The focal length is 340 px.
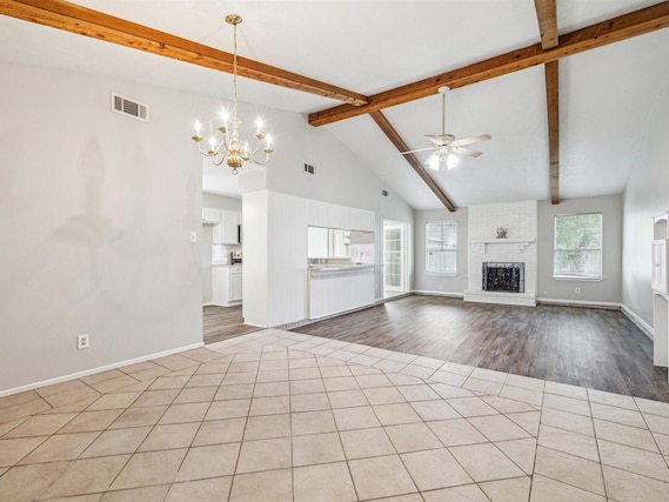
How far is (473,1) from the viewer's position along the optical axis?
2.91 metres

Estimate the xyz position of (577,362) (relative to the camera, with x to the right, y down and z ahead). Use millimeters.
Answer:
(2659, 1220, 3616)

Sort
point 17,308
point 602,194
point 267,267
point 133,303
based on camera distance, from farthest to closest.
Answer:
point 602,194, point 267,267, point 133,303, point 17,308

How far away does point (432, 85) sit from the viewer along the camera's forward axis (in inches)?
174

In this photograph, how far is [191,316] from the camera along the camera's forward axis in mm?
4130

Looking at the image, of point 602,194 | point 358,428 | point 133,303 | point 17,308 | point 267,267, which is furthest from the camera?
point 602,194

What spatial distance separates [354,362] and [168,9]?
3.60 m

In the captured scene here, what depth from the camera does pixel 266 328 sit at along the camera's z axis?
504 cm

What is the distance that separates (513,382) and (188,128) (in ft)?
14.6

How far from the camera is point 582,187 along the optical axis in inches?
272

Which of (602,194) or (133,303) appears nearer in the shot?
(133,303)

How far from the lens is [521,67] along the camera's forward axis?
3861 millimetres

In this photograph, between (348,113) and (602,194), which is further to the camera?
(602,194)

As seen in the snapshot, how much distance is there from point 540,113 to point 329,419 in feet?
16.9

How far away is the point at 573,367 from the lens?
137 inches

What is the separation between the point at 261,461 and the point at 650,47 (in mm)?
5493

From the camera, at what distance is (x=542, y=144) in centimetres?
563

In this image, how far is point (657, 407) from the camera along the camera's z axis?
256cm

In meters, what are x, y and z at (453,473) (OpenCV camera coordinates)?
(0.66, 1.22, 1.84)

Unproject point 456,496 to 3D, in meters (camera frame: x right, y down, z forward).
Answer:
(0.61, 1.22, 1.65)

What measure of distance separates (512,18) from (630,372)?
369 cm

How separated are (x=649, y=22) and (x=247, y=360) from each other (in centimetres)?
525

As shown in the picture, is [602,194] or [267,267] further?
[602,194]
